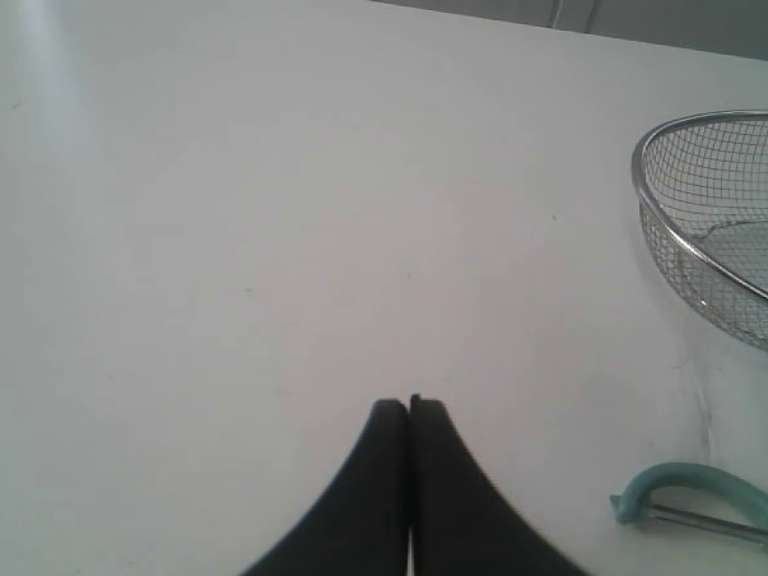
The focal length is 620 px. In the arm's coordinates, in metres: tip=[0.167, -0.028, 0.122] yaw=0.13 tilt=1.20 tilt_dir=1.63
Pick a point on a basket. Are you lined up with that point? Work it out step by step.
Basket: at (656, 210)
Spot straight below the gripper: below the picture
Gap right in the picture ≈ 0.151 m
Gap up in the picture ≈ 0.208 m
Picture right, in the arm's axes = (cos(yaw), sin(yaw)) = (cos(0.13), sin(0.13)) = (0.992, 0.130)
Picture up, in the arm's axes = (-sin(yaw), cos(yaw)) = (-0.130, 0.992)
Move = gap right * picture right + gap up * picture up = 0.151 * (0.992, 0.130) + 0.208 * (-0.130, 0.992) = (0.123, 0.226) m
New position = tip + move = (0.167, -0.028) + (0.123, 0.226) = (0.290, 0.198) m
Length of the move = sqrt(0.123^2 + 0.226^2) = 0.257 m
Lined up (within 0.02 m)? 0.257 >= 0.02, so no
